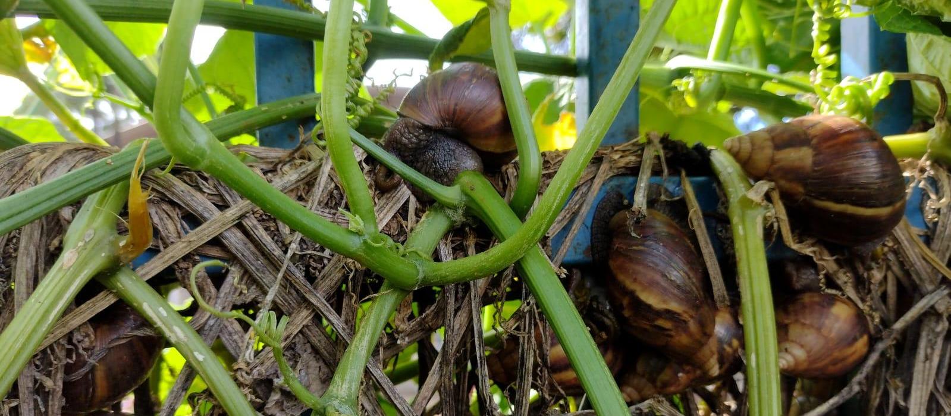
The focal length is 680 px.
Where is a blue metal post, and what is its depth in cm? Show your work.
Position in the image: (878, 59)
Endpoints: (853, 6), (903, 131)
Size in the image = sqrt((903 - 853)**2 + (131 - 6)**2) = 135 px
Physical size ~ 5.8 cm
Depth = focal length * physical size / size in the image = 680 * 5.8 / 135 = 29.2 cm
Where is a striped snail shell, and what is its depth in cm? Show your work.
Position in the image: (828, 174)
Endpoints: (731, 138), (903, 212)
Size in the image = sqrt((903 - 731)**2 + (212 - 138)**2) = 187 px
Physical size ~ 6.2 cm
Depth = focal length * physical size / size in the image = 680 * 6.2 / 187 = 22.5 cm
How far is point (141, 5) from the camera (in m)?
0.205
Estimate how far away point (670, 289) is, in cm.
21.3
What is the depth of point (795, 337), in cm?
23.1
